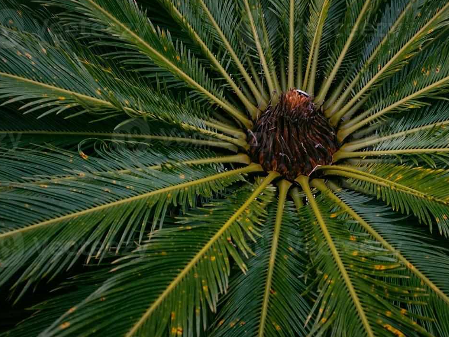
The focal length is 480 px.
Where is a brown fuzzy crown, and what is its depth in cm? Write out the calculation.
Pixel: (292, 136)
Opposite edges: (251, 157), (327, 120)
Size in pixels = sqrt((327 - 251)^2 + (157 - 120)^2) = 85 px
True size ≈ 21.0 cm
Distance from the camera = focal length * true size / size in pixels = 480 * 21.0 / 85 = 118.6 cm
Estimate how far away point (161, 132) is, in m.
1.120
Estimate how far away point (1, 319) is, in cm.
88.3
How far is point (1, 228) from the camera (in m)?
0.792
